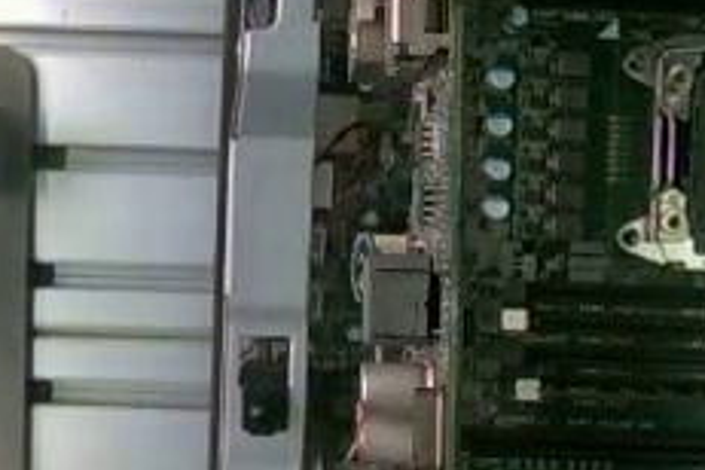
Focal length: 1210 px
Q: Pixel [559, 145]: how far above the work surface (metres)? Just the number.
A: 0.020
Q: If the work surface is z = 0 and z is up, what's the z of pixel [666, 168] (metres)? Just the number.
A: 0.018
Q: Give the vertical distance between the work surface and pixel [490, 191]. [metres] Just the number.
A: 0.017
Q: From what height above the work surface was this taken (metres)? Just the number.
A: 0.407
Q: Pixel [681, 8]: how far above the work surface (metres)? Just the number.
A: 0.017
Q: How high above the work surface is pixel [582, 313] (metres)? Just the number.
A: 0.017
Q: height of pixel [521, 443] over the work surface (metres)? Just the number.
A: 0.017
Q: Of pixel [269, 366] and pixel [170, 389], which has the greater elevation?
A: pixel [269, 366]
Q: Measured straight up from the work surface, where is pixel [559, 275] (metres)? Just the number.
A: 0.017
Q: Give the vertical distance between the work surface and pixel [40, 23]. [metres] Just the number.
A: 0.000
